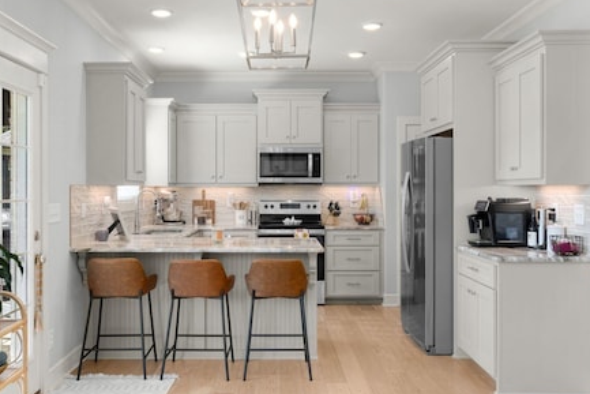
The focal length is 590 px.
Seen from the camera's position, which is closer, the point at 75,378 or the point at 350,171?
the point at 75,378

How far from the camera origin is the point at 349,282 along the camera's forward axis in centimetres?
706

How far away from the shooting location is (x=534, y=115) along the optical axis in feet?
13.6

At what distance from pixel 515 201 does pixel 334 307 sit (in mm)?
2834

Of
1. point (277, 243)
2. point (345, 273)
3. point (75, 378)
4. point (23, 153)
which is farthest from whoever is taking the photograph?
point (345, 273)

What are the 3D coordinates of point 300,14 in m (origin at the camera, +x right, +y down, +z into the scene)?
(0.05, -1.59, 5.08)

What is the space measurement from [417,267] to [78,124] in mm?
3074

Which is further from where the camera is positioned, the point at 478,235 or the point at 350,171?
the point at 350,171

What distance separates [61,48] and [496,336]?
368 centimetres

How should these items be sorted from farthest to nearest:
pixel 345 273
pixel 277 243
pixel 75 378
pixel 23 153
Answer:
pixel 345 273 → pixel 277 243 → pixel 75 378 → pixel 23 153

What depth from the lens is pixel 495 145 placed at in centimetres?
485

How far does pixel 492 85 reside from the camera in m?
4.83

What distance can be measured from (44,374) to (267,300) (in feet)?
5.68

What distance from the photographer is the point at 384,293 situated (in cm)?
706

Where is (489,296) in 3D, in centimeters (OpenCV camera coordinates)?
(135, 69, 414)

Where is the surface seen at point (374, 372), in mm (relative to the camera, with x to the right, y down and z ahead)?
(592, 1321, 4458)

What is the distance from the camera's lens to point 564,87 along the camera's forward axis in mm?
4031

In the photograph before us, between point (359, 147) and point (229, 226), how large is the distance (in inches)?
75.0

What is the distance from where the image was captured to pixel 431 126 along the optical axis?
5.45 metres

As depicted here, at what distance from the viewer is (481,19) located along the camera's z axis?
17.2 feet

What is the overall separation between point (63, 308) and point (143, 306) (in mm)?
677

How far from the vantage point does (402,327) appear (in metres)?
5.81

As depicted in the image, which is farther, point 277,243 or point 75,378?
point 277,243
